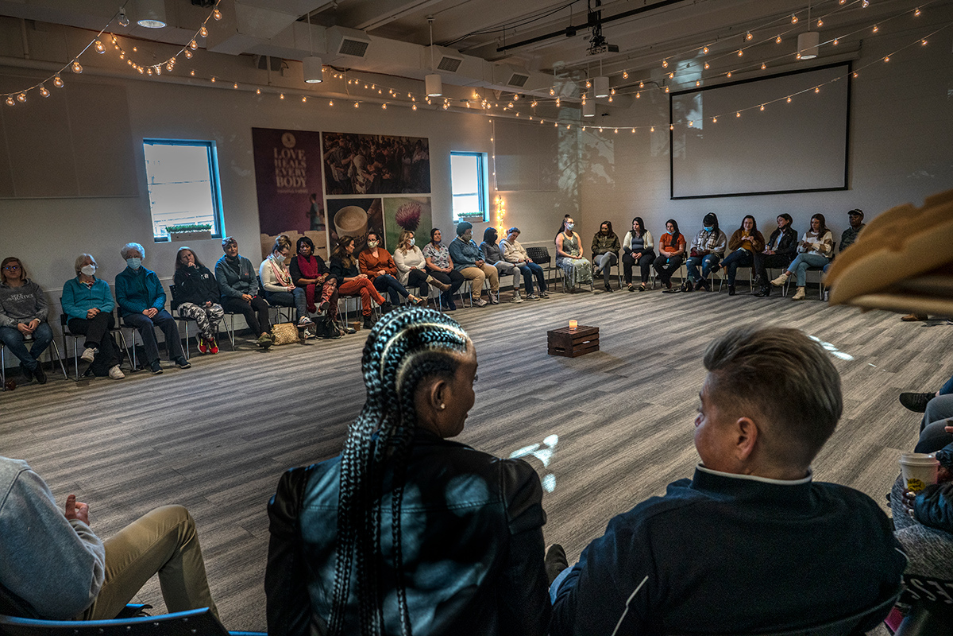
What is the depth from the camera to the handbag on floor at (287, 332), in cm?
761.3
